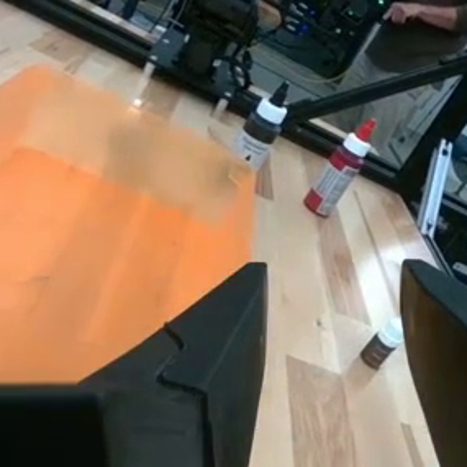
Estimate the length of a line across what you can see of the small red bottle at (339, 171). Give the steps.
Real size ≈ 12.4 cm
Edge pixels: (314, 212), (371, 120)
Size in the image = √((371 - 314)² + (212 - 120)²) = 108 px
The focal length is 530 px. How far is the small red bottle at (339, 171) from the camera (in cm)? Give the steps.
Depth = focal length · real size / size in the image = 530 · 12.4 / 108 = 60.9 cm
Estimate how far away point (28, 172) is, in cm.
40.8
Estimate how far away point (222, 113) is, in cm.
74.4
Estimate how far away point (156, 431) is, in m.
0.047
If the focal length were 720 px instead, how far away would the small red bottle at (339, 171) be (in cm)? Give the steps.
Depth = focal length · real size / size in the image = 720 · 12.4 / 108 = 82.7 cm
